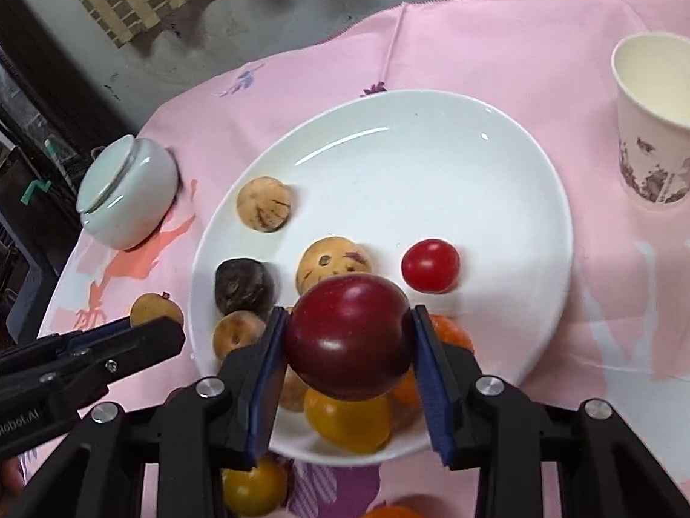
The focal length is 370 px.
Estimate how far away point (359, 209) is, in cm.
26.5
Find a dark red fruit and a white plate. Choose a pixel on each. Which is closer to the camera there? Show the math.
Dark red fruit: at (351, 328), depth ≈ 9.9 cm
White plate: at (388, 169), depth ≈ 27.0 cm
Depths: 9.9 < 27.0
Answer: dark red fruit
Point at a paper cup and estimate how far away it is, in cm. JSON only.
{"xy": [664, 128], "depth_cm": 11.6}
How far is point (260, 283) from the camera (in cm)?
23.8
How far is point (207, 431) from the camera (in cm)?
6.3
